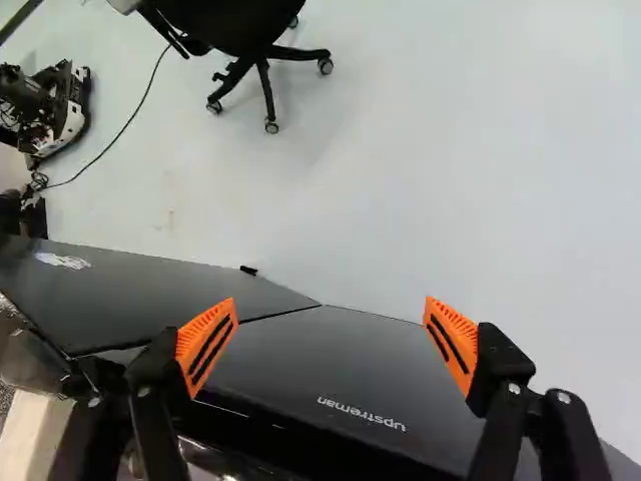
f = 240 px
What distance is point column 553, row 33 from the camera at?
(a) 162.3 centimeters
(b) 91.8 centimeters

b

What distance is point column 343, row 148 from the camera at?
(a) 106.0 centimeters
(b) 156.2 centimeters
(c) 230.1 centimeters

a

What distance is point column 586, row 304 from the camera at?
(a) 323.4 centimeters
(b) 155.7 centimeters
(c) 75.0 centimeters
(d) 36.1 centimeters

c

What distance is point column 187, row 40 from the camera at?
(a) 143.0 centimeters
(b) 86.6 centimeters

b

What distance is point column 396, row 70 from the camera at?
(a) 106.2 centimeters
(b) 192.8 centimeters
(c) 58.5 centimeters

a

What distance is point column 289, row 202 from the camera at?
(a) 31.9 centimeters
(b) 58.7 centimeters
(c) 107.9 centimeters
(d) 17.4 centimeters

c

